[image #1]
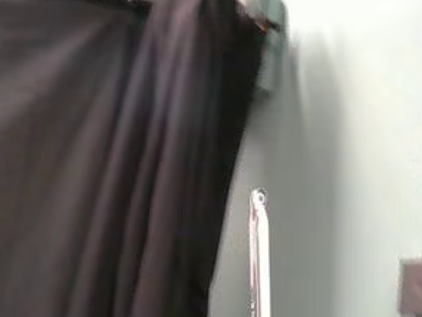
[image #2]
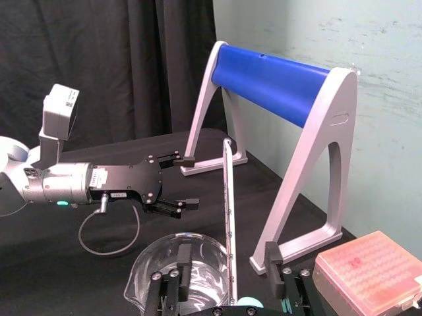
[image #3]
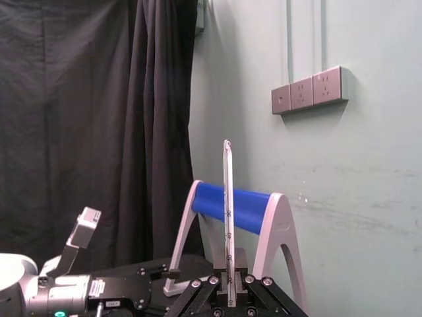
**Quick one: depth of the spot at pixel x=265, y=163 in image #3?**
Approximately 3.3 ft.

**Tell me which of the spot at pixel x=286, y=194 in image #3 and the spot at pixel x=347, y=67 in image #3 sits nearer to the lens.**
The spot at pixel x=347, y=67 in image #3.

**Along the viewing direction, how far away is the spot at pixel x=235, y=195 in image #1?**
Approximately 5.0 ft.

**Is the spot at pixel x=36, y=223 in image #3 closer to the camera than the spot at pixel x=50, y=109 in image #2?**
No.

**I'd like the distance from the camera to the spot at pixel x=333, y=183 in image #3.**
Approximately 2.5 ft.

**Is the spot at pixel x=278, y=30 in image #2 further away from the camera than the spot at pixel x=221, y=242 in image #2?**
Yes.

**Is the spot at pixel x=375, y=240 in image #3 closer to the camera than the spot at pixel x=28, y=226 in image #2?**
No.

